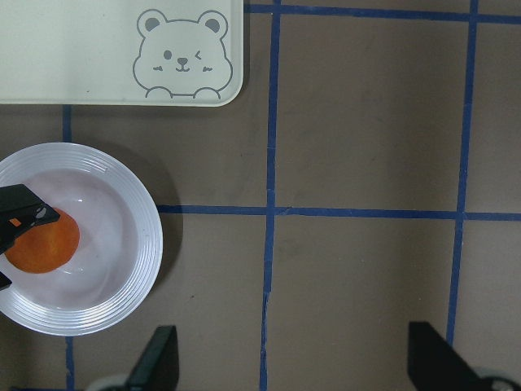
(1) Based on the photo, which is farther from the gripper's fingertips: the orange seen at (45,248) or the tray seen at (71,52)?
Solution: tray
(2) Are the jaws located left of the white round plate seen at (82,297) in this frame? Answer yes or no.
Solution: No
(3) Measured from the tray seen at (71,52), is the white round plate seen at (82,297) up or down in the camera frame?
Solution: down
